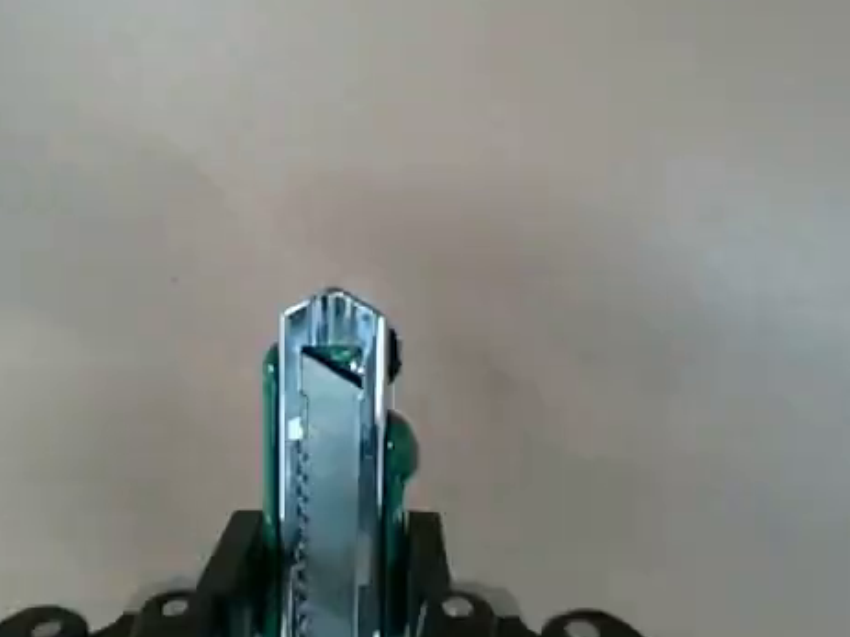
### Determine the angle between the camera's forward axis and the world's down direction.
15 degrees.

